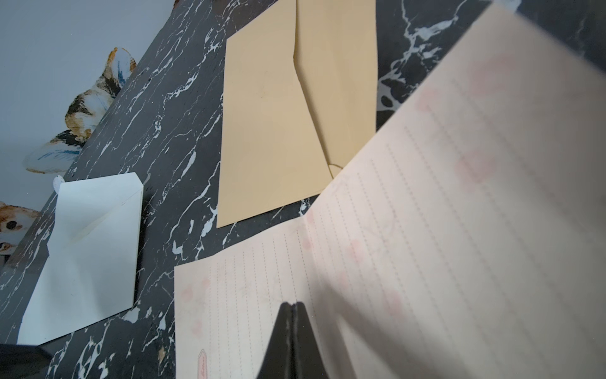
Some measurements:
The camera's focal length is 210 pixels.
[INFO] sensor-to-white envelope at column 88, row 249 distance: 0.240m.
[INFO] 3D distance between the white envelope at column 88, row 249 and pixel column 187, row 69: 0.234m.
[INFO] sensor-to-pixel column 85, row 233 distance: 0.257m.
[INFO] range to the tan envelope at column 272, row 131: 0.162m.
